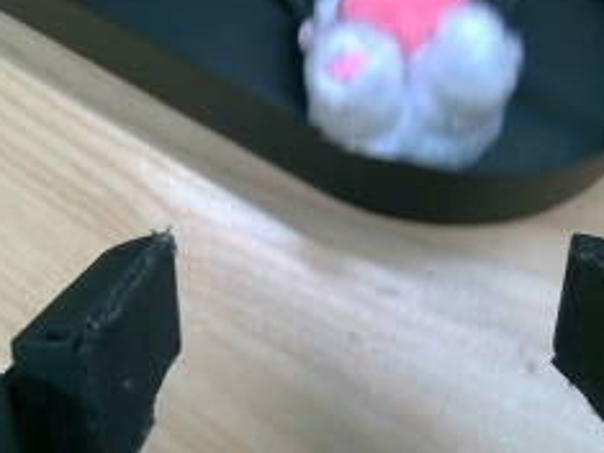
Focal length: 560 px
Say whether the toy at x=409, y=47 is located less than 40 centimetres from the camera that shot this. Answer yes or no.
Yes

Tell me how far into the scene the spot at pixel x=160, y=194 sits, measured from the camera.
16.7 centimetres

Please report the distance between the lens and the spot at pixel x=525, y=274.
15.7 centimetres

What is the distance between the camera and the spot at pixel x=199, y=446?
13.4 centimetres

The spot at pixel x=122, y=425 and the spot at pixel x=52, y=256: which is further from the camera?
The spot at pixel x=52, y=256

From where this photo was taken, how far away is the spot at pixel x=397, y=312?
15.1 centimetres

